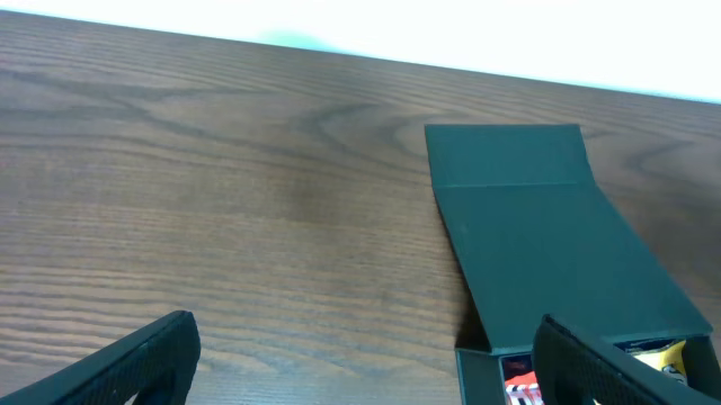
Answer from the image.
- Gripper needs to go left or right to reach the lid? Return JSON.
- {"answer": "right"}
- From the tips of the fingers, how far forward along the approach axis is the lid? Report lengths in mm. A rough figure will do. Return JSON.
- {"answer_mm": 218}
